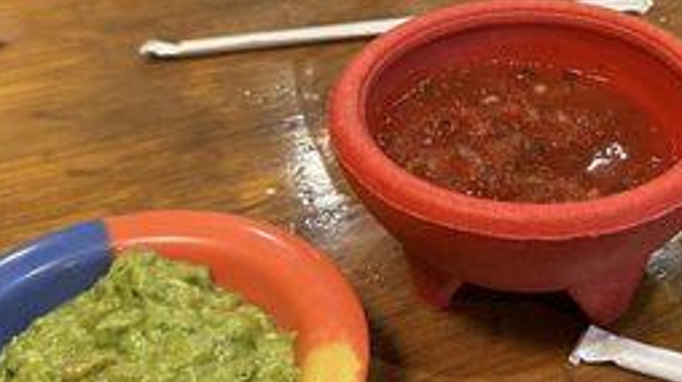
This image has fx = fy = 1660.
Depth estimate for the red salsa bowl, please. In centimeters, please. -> Estimated at 45.8 centimeters.
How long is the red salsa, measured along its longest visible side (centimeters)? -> It comes to about 8.9 centimeters.
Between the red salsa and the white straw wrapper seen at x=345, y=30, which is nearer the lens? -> It looks like the red salsa is nearer.
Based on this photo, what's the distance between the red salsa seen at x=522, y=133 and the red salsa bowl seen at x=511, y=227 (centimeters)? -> Around 5.8 centimeters.
